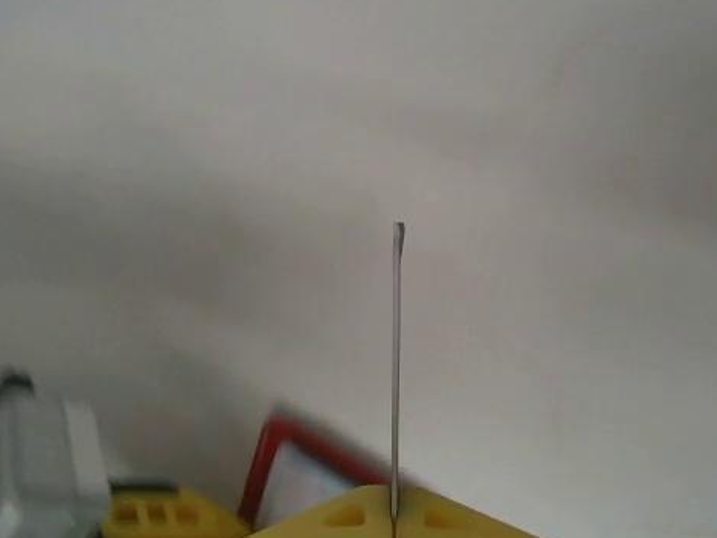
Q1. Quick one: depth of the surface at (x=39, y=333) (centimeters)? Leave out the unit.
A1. 33.3

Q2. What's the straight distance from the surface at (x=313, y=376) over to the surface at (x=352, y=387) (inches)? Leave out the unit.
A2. 0.7

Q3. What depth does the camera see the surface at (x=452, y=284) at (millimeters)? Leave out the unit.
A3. 220

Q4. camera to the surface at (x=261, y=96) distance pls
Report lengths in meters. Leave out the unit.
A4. 0.266

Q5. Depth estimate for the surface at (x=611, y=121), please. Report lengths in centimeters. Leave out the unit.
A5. 19.6

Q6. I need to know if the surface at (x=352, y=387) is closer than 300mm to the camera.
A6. yep

